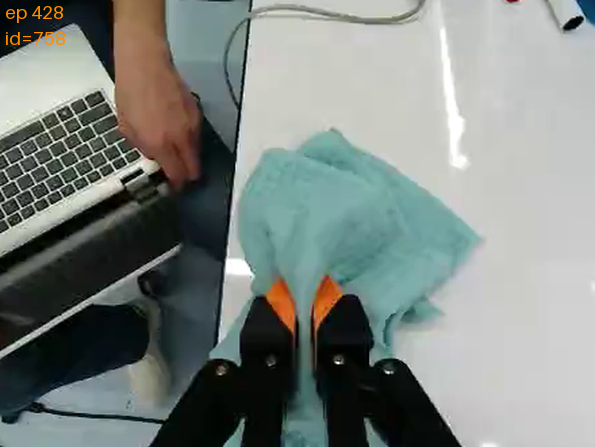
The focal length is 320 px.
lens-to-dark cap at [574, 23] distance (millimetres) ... 287
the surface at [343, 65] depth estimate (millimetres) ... 282
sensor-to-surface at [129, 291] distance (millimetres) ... 955
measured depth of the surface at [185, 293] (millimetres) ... 972
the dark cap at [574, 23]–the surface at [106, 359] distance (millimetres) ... 859
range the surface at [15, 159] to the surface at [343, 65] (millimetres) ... 405
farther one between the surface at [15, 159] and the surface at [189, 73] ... surface at [189, 73]
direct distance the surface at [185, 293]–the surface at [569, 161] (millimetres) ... 944
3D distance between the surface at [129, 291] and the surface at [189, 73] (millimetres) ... 814
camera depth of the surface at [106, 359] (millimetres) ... 642
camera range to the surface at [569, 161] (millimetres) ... 251
